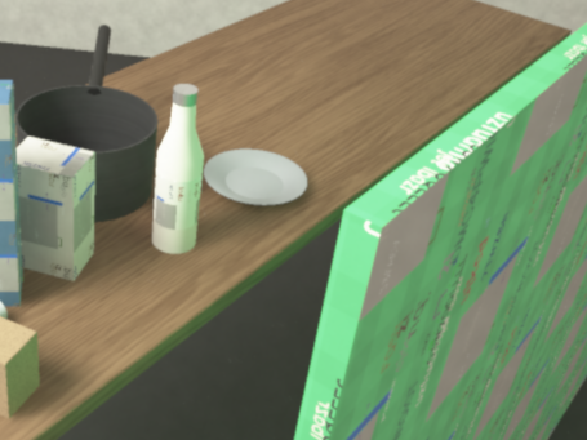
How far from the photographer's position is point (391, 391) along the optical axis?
0.554 meters

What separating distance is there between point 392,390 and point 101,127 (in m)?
0.865

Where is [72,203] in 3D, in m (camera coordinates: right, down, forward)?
(-0.263, -0.020, 0.997)

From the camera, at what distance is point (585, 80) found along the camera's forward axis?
64.0 cm

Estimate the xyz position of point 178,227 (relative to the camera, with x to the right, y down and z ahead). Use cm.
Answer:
(-15.2, 1.0, 111.9)

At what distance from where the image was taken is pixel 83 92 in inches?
49.77

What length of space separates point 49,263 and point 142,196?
201 millimetres

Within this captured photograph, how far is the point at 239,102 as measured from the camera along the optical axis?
5.034ft

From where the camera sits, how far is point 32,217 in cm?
102.2

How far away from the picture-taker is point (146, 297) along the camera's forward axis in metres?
1.061

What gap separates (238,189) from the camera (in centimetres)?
129.1

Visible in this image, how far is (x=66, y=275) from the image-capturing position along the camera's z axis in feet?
3.482

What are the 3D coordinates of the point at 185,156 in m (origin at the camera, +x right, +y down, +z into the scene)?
(-0.136, -0.080, 1.064)

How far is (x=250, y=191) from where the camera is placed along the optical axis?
1.290m
